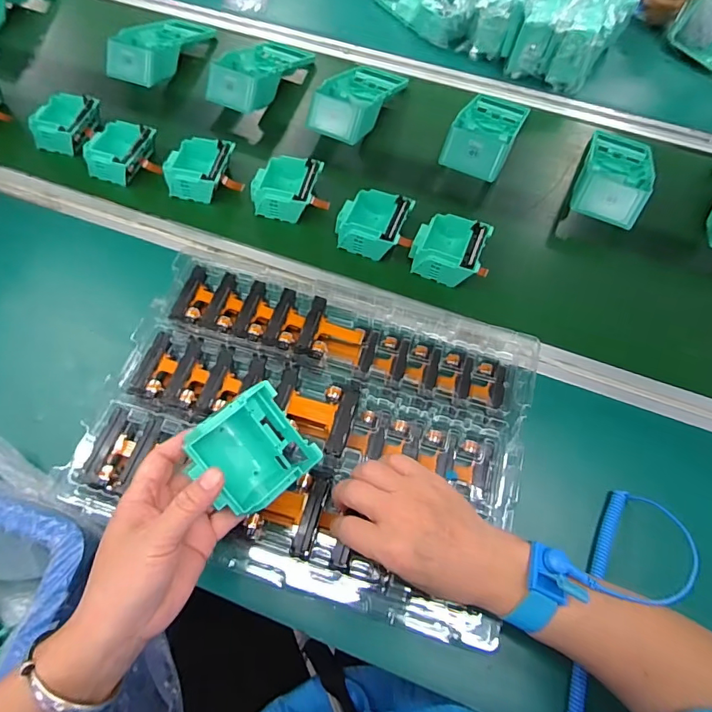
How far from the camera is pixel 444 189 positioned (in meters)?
0.622

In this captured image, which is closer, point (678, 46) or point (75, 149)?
point (75, 149)

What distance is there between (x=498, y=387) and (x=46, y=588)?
408 mm

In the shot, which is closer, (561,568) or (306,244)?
(561,568)

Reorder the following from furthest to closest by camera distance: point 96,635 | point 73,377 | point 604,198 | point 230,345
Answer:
point 604,198 → point 73,377 → point 230,345 → point 96,635

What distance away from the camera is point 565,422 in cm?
59.8

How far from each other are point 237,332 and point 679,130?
2.410ft

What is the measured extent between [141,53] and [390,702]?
85.8 centimetres

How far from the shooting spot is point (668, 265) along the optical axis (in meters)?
0.648

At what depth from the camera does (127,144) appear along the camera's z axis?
59.4cm

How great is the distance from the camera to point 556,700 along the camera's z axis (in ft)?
1.164

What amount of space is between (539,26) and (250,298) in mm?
595

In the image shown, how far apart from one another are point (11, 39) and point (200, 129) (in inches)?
16.72

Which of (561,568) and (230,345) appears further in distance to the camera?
(230,345)

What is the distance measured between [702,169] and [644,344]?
0.878 feet

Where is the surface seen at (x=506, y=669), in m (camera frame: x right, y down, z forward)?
(0.119, 0.249, 0.361)

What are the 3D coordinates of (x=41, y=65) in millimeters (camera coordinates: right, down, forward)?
(-514, -475, 744)

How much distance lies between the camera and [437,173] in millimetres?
635

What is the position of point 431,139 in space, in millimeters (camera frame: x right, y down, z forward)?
(112, -322, 675)

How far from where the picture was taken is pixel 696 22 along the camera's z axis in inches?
30.21

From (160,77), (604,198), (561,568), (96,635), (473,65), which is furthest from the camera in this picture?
(473,65)

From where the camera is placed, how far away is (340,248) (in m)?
0.556

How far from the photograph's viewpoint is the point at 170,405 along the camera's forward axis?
16.42 inches
